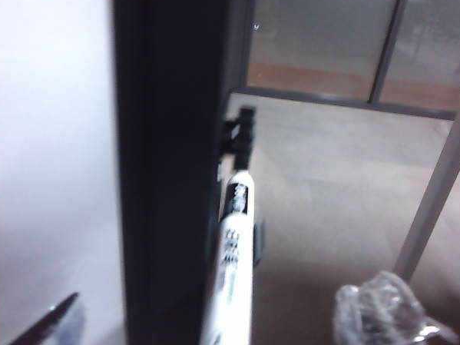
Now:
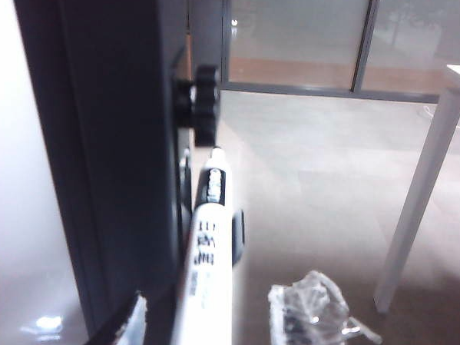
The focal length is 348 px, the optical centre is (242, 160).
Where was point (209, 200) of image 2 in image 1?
[234, 211]
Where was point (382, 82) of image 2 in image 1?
[401, 96]
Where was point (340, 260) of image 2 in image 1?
[346, 271]
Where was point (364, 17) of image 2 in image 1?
[386, 29]
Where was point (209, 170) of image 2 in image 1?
[235, 185]
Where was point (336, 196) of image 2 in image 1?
[346, 207]
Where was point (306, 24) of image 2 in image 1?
[327, 34]
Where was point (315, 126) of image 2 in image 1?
[329, 135]
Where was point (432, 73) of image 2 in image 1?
[452, 90]
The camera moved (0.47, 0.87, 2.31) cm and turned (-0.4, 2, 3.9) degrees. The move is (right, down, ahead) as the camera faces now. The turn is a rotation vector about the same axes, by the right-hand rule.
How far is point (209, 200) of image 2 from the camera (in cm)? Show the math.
Same point in image 1: (234, 211)
Lens distortion: small
With the camera's turn undone = (234, 211) rotated by (0.4, -2, -3.9) degrees = (225, 209)
Shift in x = 225 - 209 = 16 px
Pixels from centre = 225 - 242 = -17 px
Depth = (focal length · move right - pixels from centre · move ahead) / shift = (348 · 0.47 - (-17) · 2.31) / 16 = (163.56 - (-39.27)) / 16 = 202.83 / 16 = 12.7 cm
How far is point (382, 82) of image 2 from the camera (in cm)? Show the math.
Same point in image 1: (401, 96)
Lens distortion: small
With the camera's turn undone = (401, 96) rotated by (0.4, -2, -3.9) degrees = (382, 84)
Shift in y = 84 - 82 = 2 px, too small to triangulate
Depth by eye ≈ 250.4 cm
